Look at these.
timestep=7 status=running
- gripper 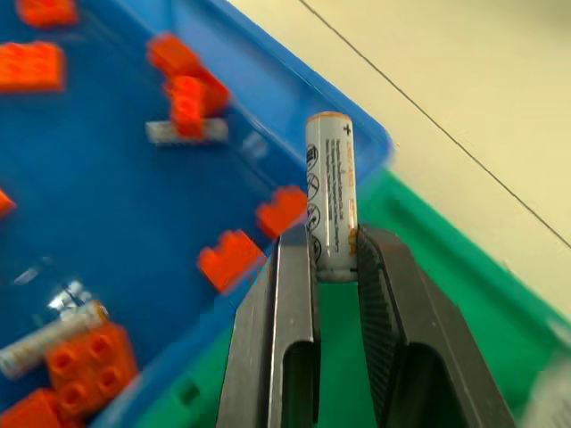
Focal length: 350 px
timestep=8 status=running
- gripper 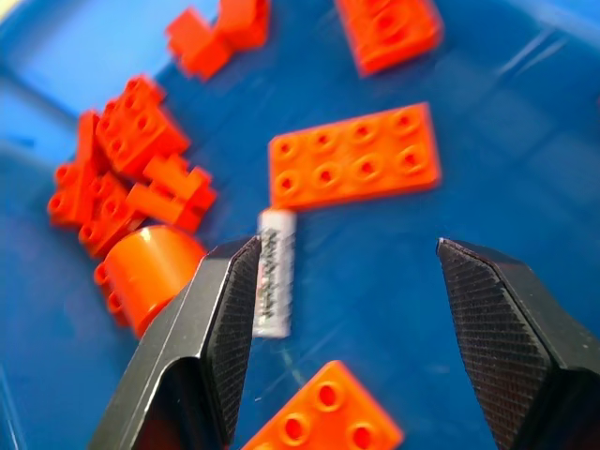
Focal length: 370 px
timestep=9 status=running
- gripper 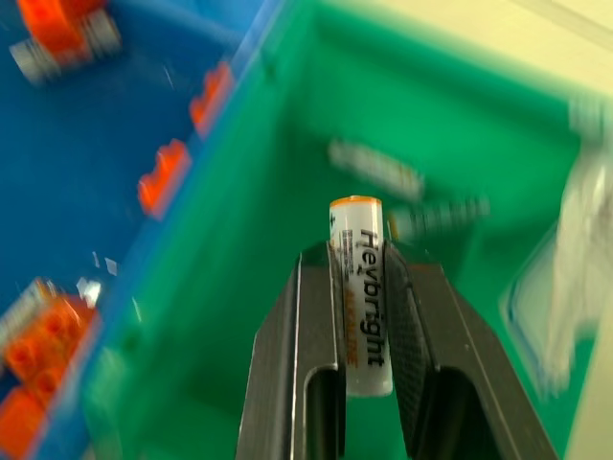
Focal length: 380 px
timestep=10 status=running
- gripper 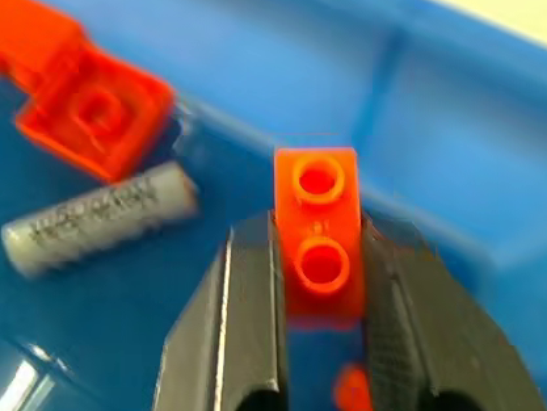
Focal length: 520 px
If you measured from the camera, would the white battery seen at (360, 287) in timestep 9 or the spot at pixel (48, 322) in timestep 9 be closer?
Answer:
The white battery seen at (360, 287) in timestep 9.
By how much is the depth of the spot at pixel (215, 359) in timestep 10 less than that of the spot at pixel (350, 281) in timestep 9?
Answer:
27 mm.
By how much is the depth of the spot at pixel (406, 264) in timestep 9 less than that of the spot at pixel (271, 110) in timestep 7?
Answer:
149 mm.
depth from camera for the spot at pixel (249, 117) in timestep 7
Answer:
233 mm.
